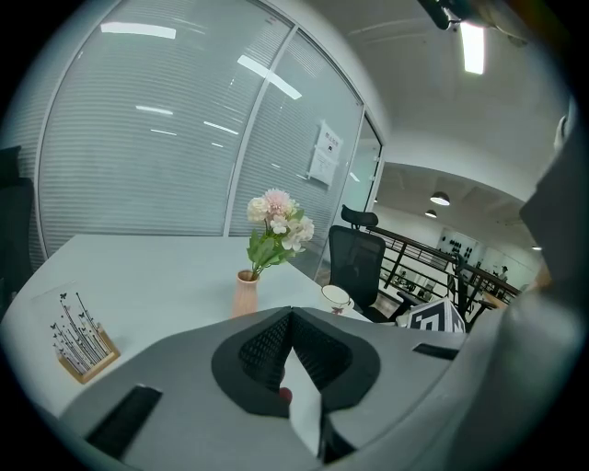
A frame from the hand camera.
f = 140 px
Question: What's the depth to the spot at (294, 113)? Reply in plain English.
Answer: That's 74.6 centimeters.

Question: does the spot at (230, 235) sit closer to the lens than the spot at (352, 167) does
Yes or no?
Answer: yes

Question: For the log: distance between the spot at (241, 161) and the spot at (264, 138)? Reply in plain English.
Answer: I get 20.9 centimeters.

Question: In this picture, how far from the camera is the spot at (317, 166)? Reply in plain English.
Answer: Close to 103.5 centimeters.

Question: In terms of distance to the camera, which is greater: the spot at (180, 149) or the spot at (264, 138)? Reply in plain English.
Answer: the spot at (264, 138)

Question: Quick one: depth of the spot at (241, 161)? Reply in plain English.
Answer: I'd say 65.9 centimeters.

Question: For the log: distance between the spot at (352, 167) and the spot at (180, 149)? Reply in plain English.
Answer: It's about 163.4 centimeters.

